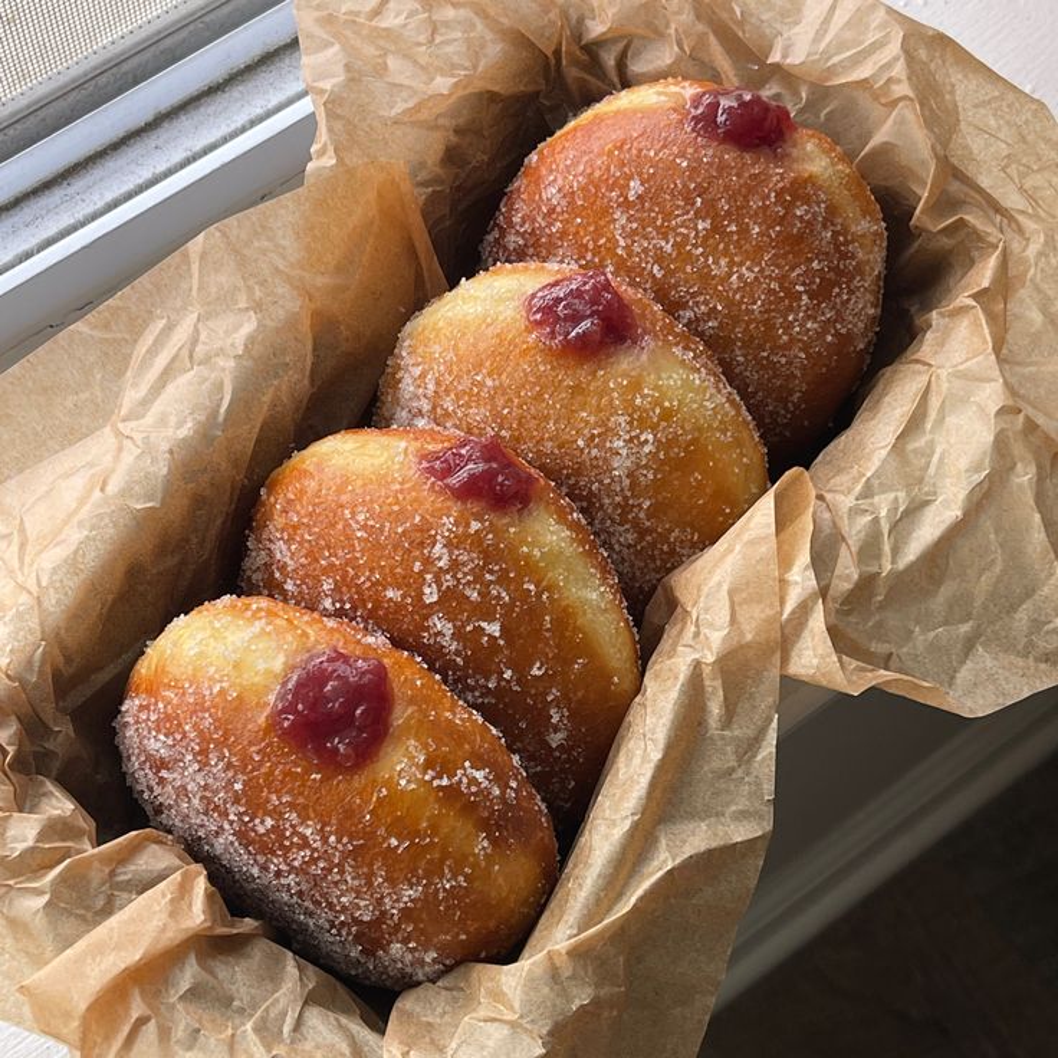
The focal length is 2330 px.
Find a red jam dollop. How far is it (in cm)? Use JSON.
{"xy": [335, 707], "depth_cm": 42.5}
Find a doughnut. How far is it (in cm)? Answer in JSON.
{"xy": [337, 791], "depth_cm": 42.7}
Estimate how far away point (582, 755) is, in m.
0.46
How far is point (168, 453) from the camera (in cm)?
47.6
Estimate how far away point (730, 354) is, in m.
0.51
